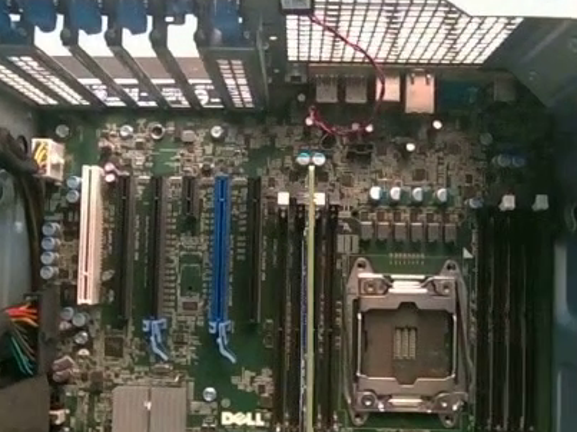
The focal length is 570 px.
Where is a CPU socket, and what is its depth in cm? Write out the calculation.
Position in the image: (405, 325)
Endpoints: (408, 275), (408, 412)
Apparent size = 412 - 275 = 137 px
Actual size: about 8.4 cm
Distance from the camera = focal length * actual size / apparent size = 570 * 8.4 / 137 = 34.9 cm
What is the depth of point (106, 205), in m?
0.361
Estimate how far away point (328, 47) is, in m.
0.305
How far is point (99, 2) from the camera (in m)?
0.245
